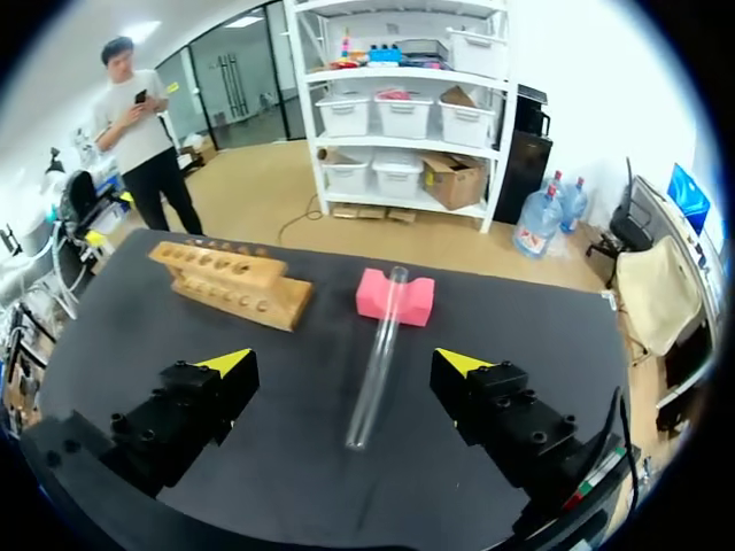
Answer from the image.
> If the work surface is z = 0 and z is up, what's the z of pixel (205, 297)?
around 0.6 in
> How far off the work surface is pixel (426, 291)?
around 1.6 in
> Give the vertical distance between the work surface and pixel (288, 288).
around 0.6 in
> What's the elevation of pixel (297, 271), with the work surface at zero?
around 0.0 in
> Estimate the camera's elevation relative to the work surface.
around 9.7 in
